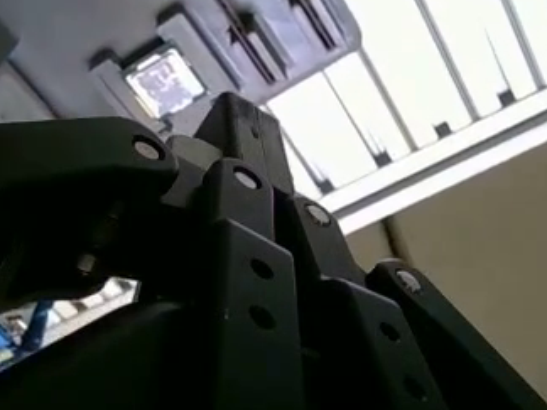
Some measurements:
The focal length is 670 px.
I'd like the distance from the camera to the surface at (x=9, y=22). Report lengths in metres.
About 0.342 metres from the camera.
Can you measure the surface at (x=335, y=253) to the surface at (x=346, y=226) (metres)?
I'd say 0.332 metres.
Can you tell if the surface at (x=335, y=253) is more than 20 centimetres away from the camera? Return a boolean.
False
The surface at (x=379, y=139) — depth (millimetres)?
Approximately 409 millimetres.
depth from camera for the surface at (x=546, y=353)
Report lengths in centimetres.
Maybe 134.0 centimetres.
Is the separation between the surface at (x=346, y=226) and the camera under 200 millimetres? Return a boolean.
False
